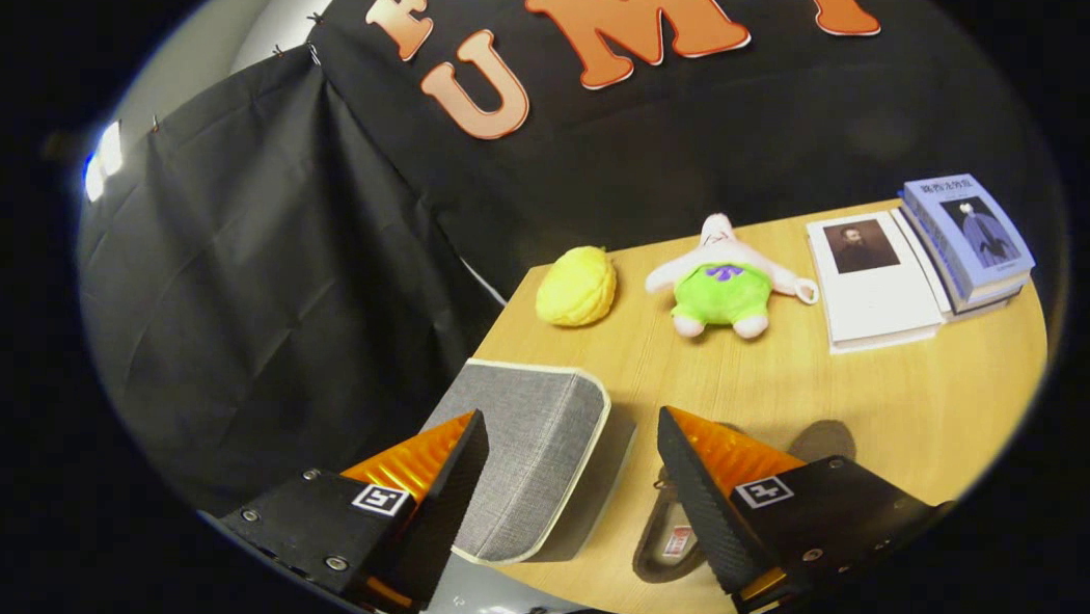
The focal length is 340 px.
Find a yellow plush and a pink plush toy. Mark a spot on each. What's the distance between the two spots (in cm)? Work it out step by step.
Yellow plush: at (577, 285), depth: about 61.5 cm
Pink plush toy: at (728, 282), depth: about 42.4 cm
Gap across the image: about 20.0 cm
Depth gap = 61.5 - 42.4 = 19.1 cm
Distance = sqrt(gap across the image^2 + depth gap^2) = sqrt(20.0^2 + 19.1^2) = 27.7 cm
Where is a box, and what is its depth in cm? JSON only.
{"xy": [529, 457], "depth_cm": 26.4}
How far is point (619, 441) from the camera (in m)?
0.385
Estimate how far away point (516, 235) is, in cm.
104.1
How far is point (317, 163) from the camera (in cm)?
82.5
